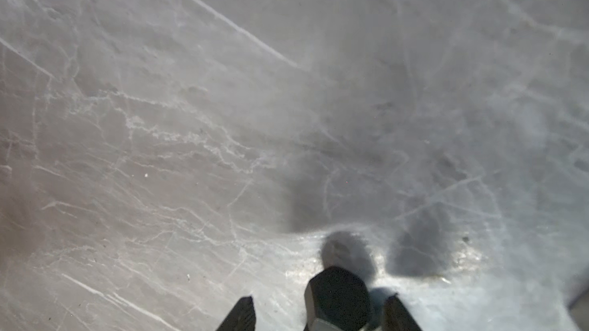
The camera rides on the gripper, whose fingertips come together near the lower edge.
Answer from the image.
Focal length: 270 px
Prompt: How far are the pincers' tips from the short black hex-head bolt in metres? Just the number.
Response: 0.007

